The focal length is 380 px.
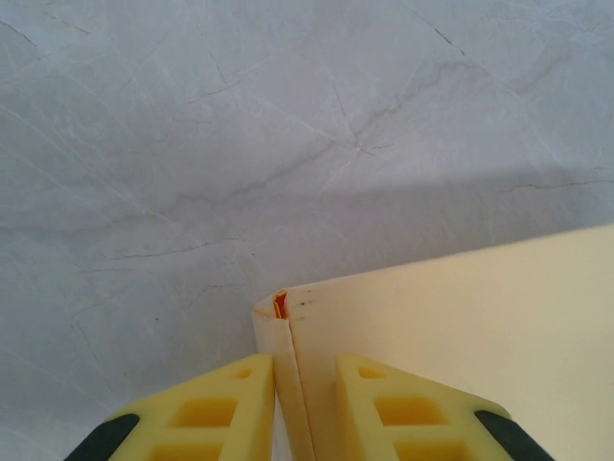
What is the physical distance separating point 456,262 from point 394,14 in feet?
0.383

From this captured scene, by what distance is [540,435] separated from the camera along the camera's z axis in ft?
0.354

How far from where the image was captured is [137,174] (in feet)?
0.423

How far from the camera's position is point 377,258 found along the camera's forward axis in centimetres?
14.4

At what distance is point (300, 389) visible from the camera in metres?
0.089

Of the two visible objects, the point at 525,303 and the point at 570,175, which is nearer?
the point at 525,303

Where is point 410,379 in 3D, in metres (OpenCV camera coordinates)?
(0.022, 0.030, 0.075)

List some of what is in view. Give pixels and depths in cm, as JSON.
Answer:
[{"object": "box", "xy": [460, 336], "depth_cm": 10.4}]

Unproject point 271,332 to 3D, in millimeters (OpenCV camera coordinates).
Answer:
(-8, 25, 93)

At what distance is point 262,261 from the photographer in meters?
0.134

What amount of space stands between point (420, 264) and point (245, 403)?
61 mm

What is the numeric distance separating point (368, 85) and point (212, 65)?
0.205 feet

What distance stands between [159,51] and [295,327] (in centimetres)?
11.2

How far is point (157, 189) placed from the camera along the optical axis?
13.0 cm

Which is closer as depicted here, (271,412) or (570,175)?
(271,412)

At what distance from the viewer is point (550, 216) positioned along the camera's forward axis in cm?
16.5

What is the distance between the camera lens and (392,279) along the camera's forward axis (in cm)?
10.1

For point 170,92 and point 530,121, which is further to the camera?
point 530,121
